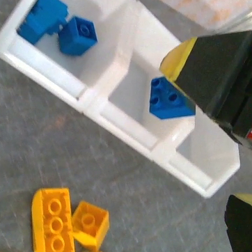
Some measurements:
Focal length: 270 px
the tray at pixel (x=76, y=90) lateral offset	1.6 cm to the left
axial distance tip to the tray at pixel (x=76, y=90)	21.0 cm
